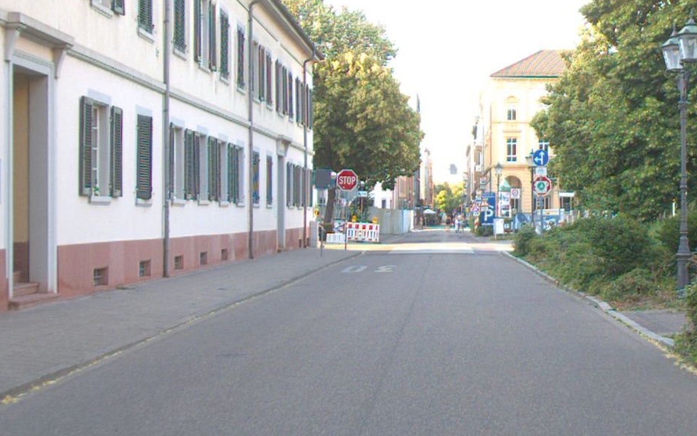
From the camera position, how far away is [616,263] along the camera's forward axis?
21693 millimetres

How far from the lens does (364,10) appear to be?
2990 inches

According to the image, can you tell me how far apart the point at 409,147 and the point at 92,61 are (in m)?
49.1

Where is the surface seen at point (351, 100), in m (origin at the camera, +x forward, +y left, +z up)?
(69.12, -0.22, 6.41)

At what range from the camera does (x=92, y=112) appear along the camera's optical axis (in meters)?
21.6

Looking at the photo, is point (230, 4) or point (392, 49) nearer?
point (230, 4)

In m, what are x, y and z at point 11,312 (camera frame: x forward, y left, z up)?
(17.79, 4.78, -1.29)

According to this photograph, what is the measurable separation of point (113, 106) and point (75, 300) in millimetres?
4151

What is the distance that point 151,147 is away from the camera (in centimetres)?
2553

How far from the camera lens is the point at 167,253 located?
27261 mm

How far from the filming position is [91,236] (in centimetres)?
2184

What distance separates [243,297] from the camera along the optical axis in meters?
23.2

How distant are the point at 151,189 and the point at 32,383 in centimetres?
1428

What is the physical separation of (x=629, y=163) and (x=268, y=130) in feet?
41.7

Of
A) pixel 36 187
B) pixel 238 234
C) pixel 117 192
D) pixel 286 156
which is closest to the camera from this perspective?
pixel 36 187

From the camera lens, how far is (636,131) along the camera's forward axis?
1593 inches

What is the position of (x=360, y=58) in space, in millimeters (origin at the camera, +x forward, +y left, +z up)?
(70046, -713, 8870)

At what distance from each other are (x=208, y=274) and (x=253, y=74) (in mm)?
12462

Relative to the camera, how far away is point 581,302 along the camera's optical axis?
839 inches

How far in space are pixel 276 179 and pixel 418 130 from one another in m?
28.3

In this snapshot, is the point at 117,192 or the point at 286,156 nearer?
the point at 117,192

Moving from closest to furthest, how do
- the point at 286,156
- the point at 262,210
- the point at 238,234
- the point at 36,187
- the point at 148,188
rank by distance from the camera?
the point at 36,187 < the point at 148,188 < the point at 238,234 < the point at 262,210 < the point at 286,156

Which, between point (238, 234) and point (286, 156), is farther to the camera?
point (286, 156)
